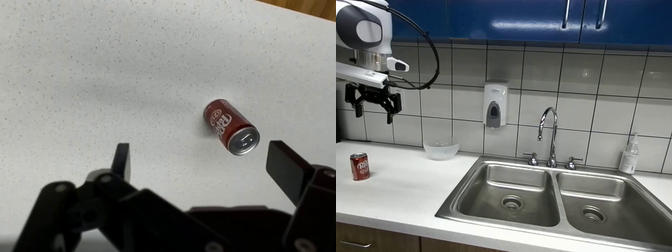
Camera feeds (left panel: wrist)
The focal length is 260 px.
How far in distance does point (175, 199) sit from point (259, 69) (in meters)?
0.341

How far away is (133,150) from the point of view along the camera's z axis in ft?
1.639

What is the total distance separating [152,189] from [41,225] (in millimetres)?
497

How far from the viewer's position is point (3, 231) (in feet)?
1.709

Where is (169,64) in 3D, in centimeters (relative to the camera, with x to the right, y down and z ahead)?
(0.1, -10.2, 42.6)

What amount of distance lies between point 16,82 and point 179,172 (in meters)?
0.359

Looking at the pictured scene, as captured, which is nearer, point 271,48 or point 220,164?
point 271,48

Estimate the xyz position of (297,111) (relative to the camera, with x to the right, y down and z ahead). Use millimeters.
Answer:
(270, -31, 556)

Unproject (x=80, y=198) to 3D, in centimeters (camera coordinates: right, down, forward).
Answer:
(-3.6, 3.0, 10.5)

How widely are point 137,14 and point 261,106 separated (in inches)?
11.94

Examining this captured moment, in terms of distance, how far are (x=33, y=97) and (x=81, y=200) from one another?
1.149 ft

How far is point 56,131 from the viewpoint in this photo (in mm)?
434

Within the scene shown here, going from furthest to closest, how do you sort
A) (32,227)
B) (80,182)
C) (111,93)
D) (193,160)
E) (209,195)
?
(209,195) → (193,160) → (80,182) → (111,93) → (32,227)

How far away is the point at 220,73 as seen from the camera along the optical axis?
0.460 meters

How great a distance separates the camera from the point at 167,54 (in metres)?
0.416

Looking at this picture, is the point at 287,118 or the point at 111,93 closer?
the point at 111,93

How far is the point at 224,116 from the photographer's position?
1.440ft

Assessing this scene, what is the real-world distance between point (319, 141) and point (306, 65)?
215 millimetres

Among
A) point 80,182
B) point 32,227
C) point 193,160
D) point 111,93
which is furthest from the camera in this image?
point 193,160

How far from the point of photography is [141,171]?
0.532m

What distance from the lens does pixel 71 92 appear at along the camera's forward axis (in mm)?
406

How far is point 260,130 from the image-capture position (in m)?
0.557
